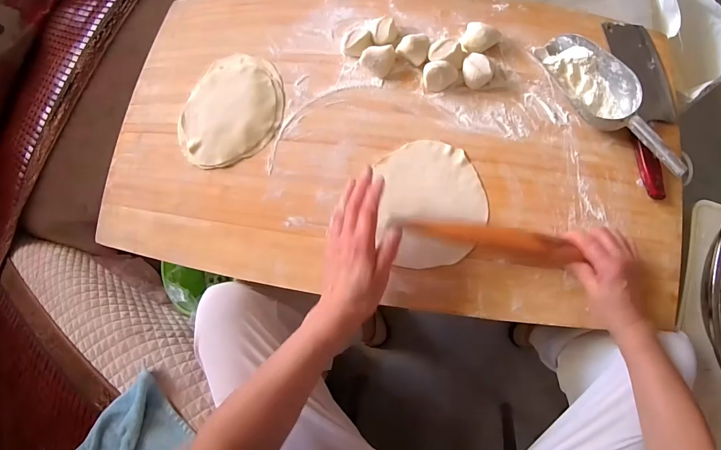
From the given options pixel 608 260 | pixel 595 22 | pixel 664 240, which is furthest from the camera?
pixel 595 22

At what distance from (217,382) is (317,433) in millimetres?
146

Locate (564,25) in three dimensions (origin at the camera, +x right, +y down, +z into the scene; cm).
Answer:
(31.0, -32.1, 52.8)

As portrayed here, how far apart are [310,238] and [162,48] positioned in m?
0.49

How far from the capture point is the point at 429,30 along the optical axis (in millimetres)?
571

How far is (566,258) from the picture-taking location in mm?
434

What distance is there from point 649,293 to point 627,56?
36.5 centimetres

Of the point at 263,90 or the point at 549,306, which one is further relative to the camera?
the point at 263,90

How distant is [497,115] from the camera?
0.52m

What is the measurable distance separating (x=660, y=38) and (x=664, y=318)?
46.7 centimetres

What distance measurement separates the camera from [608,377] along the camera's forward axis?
1.458ft

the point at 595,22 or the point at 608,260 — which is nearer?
the point at 608,260

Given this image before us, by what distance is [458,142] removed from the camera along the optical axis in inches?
20.71

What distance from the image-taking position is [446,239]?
1.461 feet

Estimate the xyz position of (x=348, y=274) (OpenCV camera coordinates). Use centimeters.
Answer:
(-1.4, 5.3, 43.1)

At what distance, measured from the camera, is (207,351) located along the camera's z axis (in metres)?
0.49

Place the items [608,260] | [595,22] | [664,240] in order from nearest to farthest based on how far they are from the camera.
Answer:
[608,260] → [664,240] → [595,22]

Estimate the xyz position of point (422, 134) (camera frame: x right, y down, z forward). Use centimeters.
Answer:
(8.2, -12.3, 53.6)

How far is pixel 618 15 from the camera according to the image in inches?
20.57

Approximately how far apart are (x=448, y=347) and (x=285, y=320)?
49.0 centimetres

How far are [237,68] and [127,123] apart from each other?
250 millimetres

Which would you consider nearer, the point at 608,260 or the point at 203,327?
the point at 608,260

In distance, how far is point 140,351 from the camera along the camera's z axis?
66.4 cm
